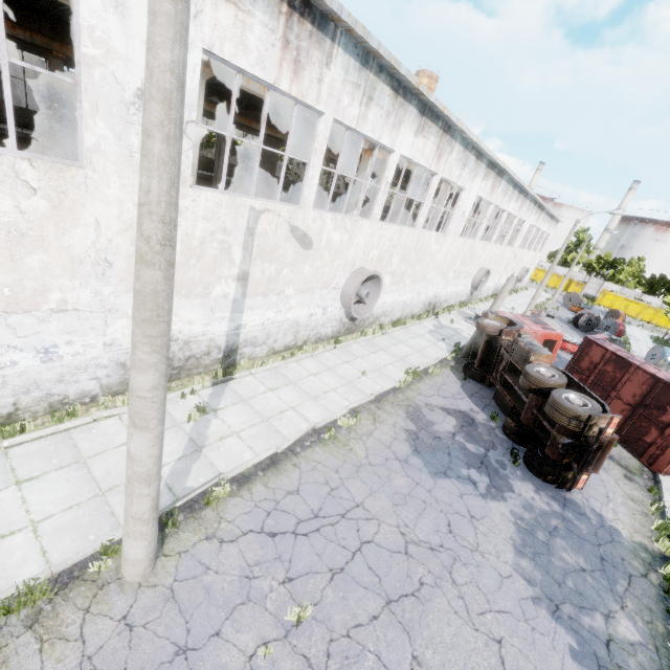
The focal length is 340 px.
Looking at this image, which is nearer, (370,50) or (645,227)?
(370,50)

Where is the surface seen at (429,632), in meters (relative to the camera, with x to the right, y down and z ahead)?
(1.64, 5.15, 5.79)

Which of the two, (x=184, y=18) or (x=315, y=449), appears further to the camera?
(x=315, y=449)

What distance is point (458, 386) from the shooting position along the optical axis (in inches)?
575

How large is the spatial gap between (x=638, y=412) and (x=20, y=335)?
19764 millimetres

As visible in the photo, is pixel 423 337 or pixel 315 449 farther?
pixel 423 337

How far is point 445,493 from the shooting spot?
28.9 ft

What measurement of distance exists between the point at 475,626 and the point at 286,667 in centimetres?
351

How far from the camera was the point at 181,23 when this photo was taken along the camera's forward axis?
8.52ft

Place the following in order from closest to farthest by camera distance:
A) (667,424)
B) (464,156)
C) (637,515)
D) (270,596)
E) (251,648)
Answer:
(251,648) < (270,596) < (637,515) < (667,424) < (464,156)

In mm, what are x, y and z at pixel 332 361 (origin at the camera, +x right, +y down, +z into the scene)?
(-106, 1079, 13539)

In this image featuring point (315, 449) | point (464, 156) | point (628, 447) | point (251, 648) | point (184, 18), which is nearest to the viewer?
point (184, 18)

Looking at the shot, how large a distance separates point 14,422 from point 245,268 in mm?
6204

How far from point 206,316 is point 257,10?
23.3 ft

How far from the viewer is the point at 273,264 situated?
10641 mm

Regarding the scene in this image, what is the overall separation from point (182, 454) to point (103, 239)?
493 cm

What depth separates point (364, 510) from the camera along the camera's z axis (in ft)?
25.1

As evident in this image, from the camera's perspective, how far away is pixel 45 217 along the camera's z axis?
6.03 metres

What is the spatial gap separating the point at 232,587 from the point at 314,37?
38.9ft

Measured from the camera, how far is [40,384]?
23.7 ft

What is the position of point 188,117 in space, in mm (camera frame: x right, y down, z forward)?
(-3048, -4534, 6992)

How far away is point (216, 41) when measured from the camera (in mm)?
6727

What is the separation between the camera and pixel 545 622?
6500mm
